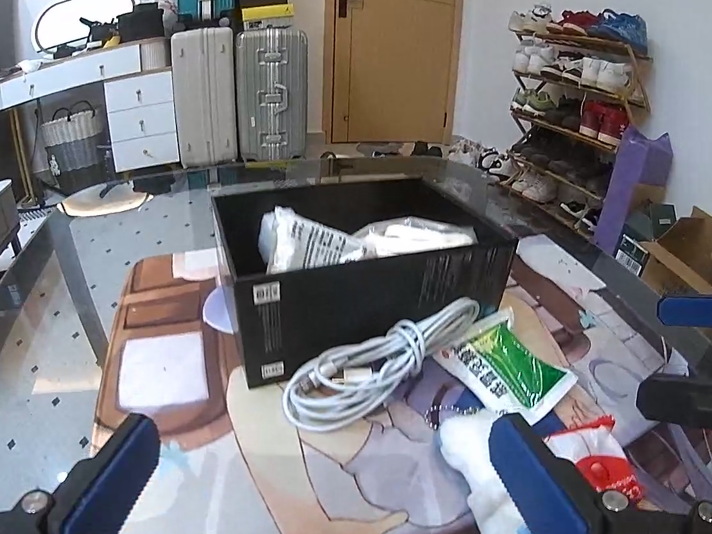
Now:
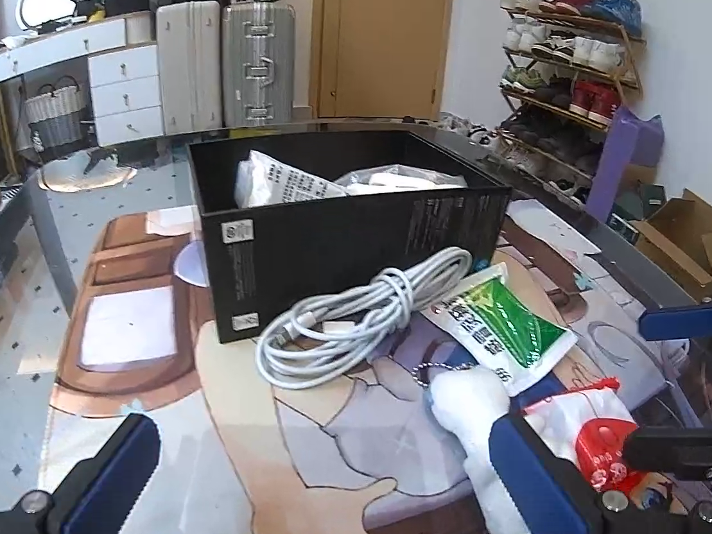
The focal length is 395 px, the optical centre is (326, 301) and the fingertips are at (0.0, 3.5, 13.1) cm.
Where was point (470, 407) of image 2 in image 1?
[475, 448]
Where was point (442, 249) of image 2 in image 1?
[452, 302]
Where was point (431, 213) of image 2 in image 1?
[442, 268]
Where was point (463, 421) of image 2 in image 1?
[468, 460]
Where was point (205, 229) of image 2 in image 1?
[236, 287]
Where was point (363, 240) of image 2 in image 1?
[380, 295]
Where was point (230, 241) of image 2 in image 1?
[259, 302]
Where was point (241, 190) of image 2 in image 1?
[265, 243]
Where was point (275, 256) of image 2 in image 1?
[299, 312]
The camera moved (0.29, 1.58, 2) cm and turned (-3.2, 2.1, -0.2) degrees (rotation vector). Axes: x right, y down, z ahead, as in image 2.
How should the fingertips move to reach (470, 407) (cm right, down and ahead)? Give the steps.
In image 1: (475, 448)
Lens distortion: too large to triangulate
Estimated depth: about 15.3 cm
Right of the camera: about 6.0 cm
Down from the camera: about 4.4 cm
Offset = (right, down, depth) - fingertips = (6.0, 4.4, 15.3) - (0.0, 3.5, 13.1) = (6.0, 0.9, 2.2) cm
Between the fingers? no
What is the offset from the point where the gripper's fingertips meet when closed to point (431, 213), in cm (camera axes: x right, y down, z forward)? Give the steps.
In image 1: (442, 268)
Lens distortion: too large to triangulate
Estimated depth: about 20.0 cm
Right of the camera: about 5.6 cm
Down from the camera: about -4.7 cm
Offset = (right, down, depth) - fingertips = (5.6, -4.7, 20.0) - (0.0, 3.5, 13.1) = (5.6, -8.2, 6.9) cm
Between the fingers? no
